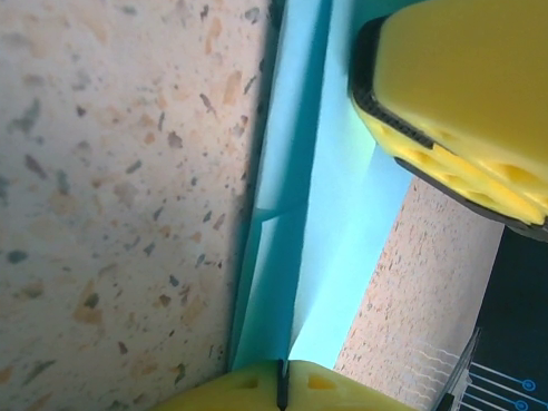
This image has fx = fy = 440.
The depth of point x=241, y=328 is 8 cm.
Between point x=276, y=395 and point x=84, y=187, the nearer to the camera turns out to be point x=84, y=187.
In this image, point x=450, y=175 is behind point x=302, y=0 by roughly 4 cm.
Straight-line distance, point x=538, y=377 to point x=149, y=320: 75 cm.
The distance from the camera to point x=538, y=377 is 64 cm.
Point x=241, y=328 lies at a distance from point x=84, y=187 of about 4 cm.
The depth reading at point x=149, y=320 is 6 cm.
